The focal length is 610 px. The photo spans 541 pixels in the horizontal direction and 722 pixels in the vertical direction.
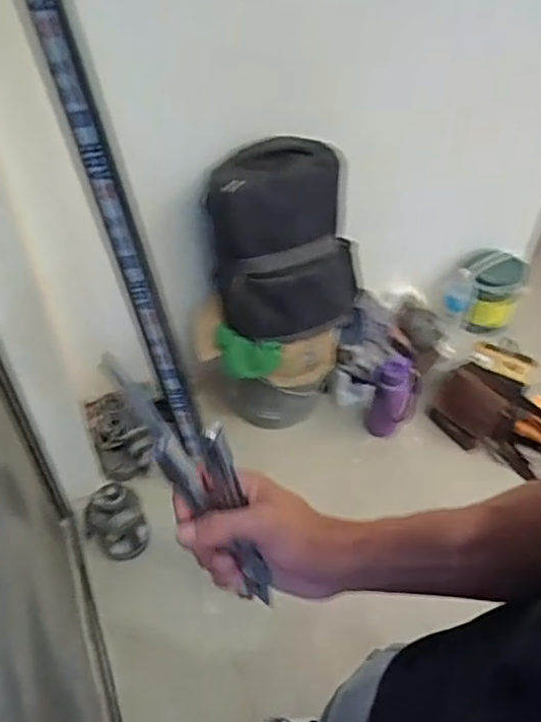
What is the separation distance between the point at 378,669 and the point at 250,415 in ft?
3.736

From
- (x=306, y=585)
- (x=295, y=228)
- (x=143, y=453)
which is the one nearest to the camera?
(x=306, y=585)

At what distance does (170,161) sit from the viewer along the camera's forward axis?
1409mm

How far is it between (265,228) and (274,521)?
3.679ft

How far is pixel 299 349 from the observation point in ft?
4.835

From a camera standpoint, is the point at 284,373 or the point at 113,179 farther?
the point at 284,373

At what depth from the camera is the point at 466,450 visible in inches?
65.88

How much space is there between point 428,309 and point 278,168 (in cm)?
77.8

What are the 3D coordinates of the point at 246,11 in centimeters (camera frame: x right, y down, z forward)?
(-3.4, -47.2, 85.0)

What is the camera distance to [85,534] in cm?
141.8

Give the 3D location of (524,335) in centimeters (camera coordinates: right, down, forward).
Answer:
(88.4, -8.6, 215.2)

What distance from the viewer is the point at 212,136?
130.5 cm

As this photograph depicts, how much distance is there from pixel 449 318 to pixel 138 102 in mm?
1166

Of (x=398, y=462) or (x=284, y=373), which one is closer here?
(x=284, y=373)

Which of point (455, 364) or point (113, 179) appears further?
point (455, 364)

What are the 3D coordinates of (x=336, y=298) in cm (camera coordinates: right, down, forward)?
(15.5, -14.6, 144.1)

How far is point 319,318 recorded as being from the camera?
4.760 ft

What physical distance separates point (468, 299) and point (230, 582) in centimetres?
165.2

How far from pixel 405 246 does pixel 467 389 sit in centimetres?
44.7

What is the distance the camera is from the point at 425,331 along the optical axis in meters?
1.810

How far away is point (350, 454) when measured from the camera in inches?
66.68

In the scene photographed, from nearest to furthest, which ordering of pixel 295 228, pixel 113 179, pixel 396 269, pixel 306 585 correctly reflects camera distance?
pixel 306 585
pixel 113 179
pixel 295 228
pixel 396 269

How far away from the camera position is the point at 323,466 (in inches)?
65.70
